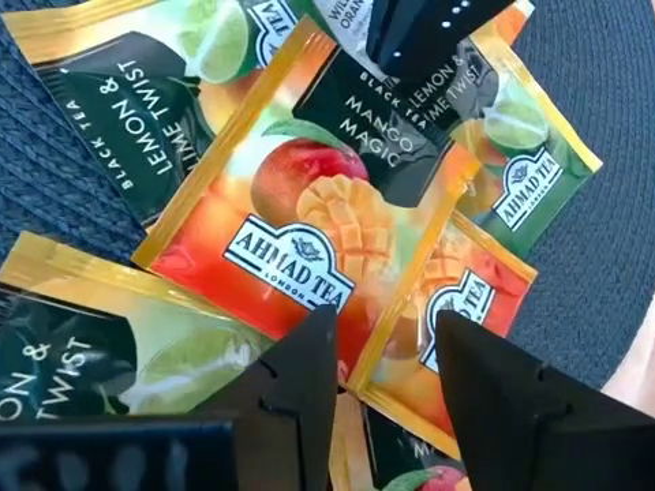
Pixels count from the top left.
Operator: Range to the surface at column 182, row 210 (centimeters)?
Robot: 10
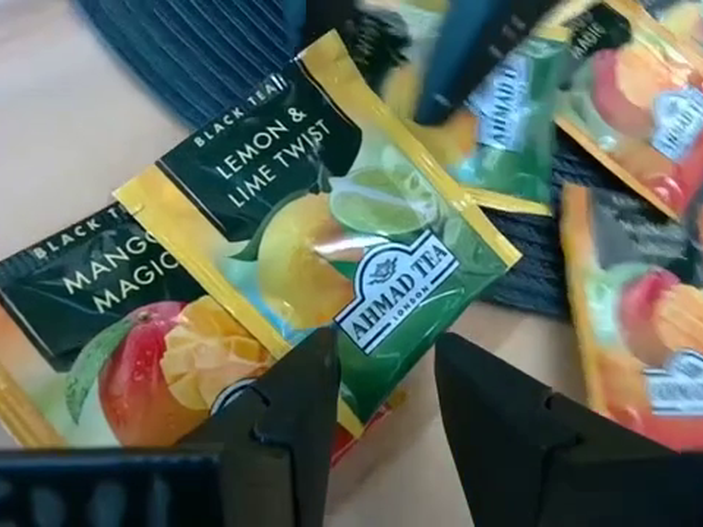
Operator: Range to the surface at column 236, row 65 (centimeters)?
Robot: 11
